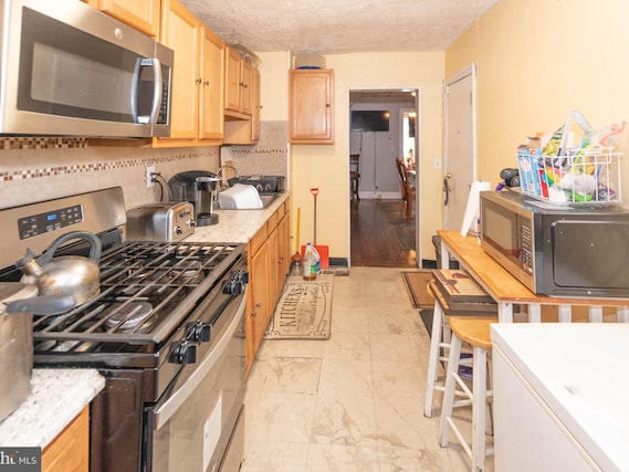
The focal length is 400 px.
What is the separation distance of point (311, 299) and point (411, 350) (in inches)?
45.5

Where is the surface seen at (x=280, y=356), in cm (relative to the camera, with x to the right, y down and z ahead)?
(-22, 77, 259)

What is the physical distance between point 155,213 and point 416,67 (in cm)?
338

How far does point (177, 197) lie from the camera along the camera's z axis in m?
2.50

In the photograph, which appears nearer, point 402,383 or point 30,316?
point 30,316

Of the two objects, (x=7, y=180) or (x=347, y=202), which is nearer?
(x=7, y=180)

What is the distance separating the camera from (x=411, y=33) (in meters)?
3.56

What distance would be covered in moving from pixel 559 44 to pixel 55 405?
243cm

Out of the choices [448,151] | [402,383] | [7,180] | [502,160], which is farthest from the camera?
[448,151]

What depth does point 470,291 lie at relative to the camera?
176cm

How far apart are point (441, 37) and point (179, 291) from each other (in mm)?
3525

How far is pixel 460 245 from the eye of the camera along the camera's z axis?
197cm

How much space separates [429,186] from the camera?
4347 mm

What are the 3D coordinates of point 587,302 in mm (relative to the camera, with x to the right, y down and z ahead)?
(861, 209, 1259)

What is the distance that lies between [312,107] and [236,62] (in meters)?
1.15

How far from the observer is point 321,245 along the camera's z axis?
179 inches

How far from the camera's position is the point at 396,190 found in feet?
33.9

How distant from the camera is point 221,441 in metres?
1.36

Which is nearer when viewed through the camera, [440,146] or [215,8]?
[215,8]

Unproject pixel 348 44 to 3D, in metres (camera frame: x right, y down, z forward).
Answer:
(0.33, -1.85, 3.89)

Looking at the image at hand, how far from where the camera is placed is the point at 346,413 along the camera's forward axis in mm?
2012

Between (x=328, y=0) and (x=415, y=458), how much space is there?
277cm

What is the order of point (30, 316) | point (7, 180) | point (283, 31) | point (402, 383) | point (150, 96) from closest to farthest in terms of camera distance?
1. point (30, 316)
2. point (7, 180)
3. point (150, 96)
4. point (402, 383)
5. point (283, 31)
